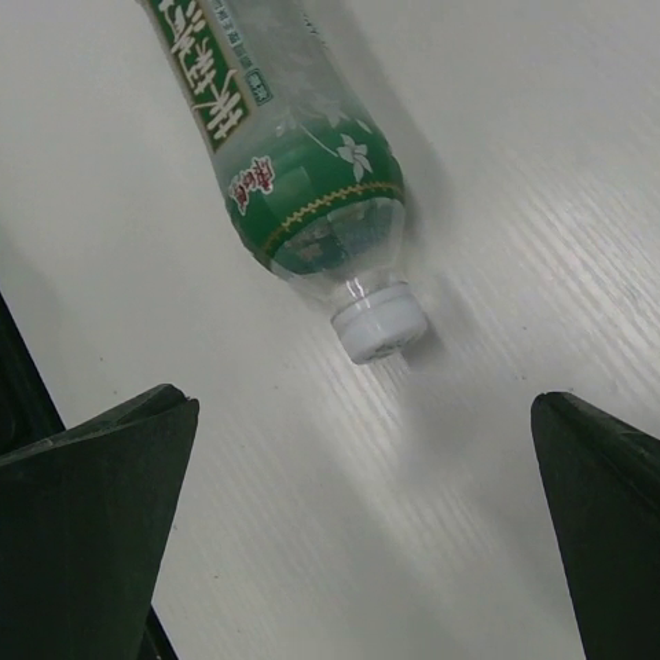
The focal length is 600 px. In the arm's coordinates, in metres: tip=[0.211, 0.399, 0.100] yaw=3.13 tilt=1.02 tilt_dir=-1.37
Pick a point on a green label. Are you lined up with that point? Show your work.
Green label: pixel (219, 103)
Spot straight below the gripper: (437, 398)
Error right in the picture ≈ -0.063 m
Error up in the picture ≈ 0.102 m
Picture right, in the arm's axes = (cos(yaw), sin(yaw)) = (cos(3.13), sin(3.13)) = (-1.000, 0.012)
Picture up, in the arm's axes = (-sin(yaw), cos(yaw)) = (-0.012, -1.000)
Move = error right × picture right + error up × picture up = -0.063 × (-1.000, 0.012) + 0.102 × (-0.012, -1.000) = (0.062, -0.103) m
Goal = tip + move = (0.211, 0.399) + (0.062, -0.103) = (0.273, 0.296) m
Length of the move = √(0.062² + (-0.103)²) = 0.120 m
Lined up (within 0.02 m)? 0.120 ≥ 0.02, so no
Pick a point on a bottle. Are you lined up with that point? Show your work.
Bottle: pixel (300, 151)
Spot straight below the gripper: (437, 398)
Error right in the picture ≈ -0.030 m
Error up in the picture ≈ 0.080 m
Picture right, in the arm's axes = (cos(yaw), sin(yaw)) = (cos(3.13), sin(3.13)) = (-1.000, 0.012)
Picture up, in the arm's axes = (-sin(yaw), cos(yaw)) = (-0.012, -1.000)
Move = error right × picture right + error up × picture up = -0.030 × (-1.000, 0.012) + 0.080 × (-0.012, -1.000) = (0.029, -0.080) m
Goal = tip + move = (0.211, 0.399) + (0.029, -0.080) = (0.240, 0.319) m
Length of the move = √(0.029² + (-0.080)²) = 0.085 m
Lined up (within 0.02 m)? 0.085 ≥ 0.02, so no
